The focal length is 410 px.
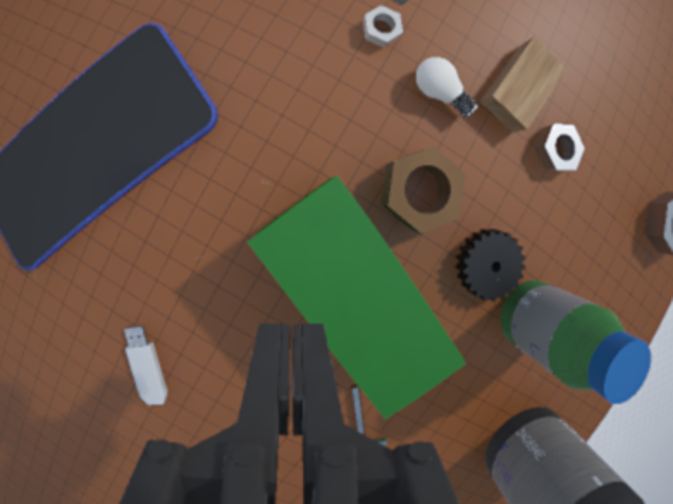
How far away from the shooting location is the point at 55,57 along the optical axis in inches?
7.53

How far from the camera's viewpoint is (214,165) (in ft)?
0.691

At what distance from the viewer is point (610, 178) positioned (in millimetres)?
230

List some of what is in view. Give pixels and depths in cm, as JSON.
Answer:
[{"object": "phone", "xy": [95, 143], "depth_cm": 19.5}, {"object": "bottle", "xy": [575, 341], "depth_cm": 16.4}, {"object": "hex key", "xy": [360, 413], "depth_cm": 23.3}, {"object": "block", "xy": [357, 296], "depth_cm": 16.9}, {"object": "nut", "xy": [444, 183], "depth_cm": 20.9}, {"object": "gear", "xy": [481, 260], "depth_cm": 21.5}]

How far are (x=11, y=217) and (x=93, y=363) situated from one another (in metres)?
0.108

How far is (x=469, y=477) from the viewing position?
25.5 centimetres

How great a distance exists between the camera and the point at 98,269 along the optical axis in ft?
0.701

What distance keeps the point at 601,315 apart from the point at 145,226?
0.792ft

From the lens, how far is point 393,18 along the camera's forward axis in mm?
196

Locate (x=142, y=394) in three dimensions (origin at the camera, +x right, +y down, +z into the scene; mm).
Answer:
(-116, 89, 220)

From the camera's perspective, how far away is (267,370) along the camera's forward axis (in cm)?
8.8

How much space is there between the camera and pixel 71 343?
8.62 inches

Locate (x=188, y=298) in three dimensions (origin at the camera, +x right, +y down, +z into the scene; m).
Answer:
(-0.083, 0.027, 0.220)

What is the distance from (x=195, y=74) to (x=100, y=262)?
4.83 inches
